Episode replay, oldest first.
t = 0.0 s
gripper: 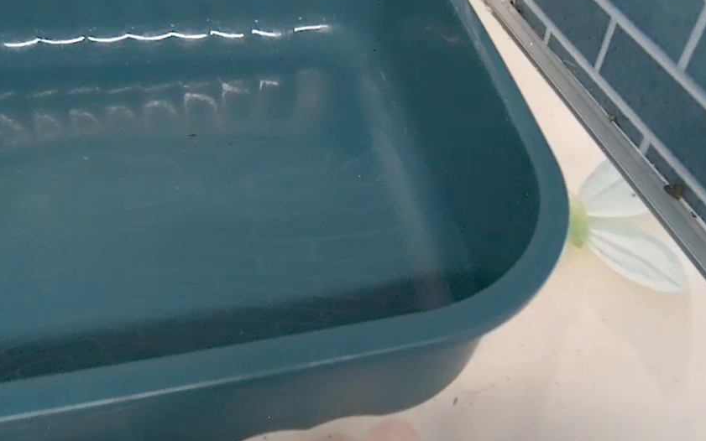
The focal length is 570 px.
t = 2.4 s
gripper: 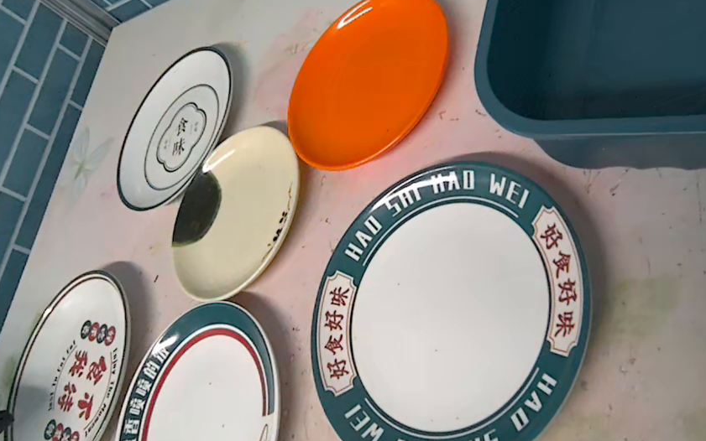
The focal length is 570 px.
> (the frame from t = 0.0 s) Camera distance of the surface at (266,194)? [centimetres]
Maybe 24.0 cm.
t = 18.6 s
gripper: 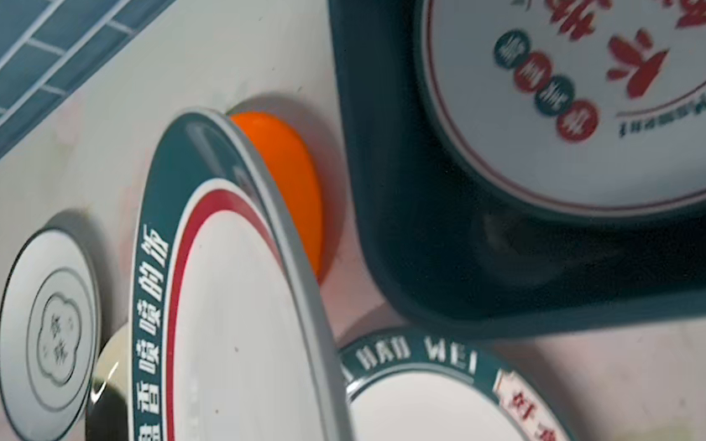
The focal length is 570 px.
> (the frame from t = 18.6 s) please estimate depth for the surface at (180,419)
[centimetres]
Roughly 20.0 cm.
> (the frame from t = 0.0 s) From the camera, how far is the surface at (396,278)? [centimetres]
21.7 cm, roughly.
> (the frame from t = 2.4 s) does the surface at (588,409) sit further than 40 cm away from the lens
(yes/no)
no
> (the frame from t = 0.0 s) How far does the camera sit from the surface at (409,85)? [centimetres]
It's 26.5 cm away.
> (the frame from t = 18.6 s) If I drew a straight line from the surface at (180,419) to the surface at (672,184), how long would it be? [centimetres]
About 20.2 cm.
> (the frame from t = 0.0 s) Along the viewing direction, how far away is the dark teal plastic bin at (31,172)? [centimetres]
Roughly 23.9 cm.
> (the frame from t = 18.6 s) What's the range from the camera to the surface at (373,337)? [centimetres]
Around 29.8 cm.
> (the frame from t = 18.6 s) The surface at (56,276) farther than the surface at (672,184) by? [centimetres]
30.4 cm more distance.
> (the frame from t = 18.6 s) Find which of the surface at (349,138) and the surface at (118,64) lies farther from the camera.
Farther: the surface at (118,64)
